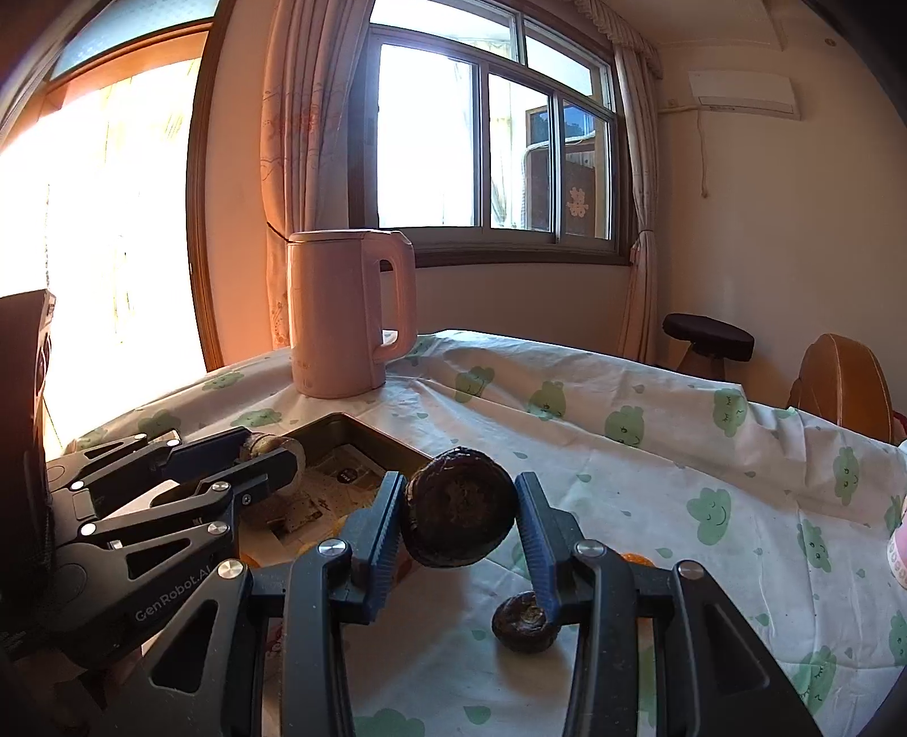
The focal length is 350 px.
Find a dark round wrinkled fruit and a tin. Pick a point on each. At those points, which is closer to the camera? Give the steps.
Dark round wrinkled fruit: pixel (461, 522), depth ≈ 10.1 cm
Tin: pixel (363, 433), depth ≈ 29.7 cm
Compare the depths: 10.1 < 29.7
Answer: dark round wrinkled fruit
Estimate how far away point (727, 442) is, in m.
0.27
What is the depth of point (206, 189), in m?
0.71
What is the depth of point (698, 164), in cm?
155.4
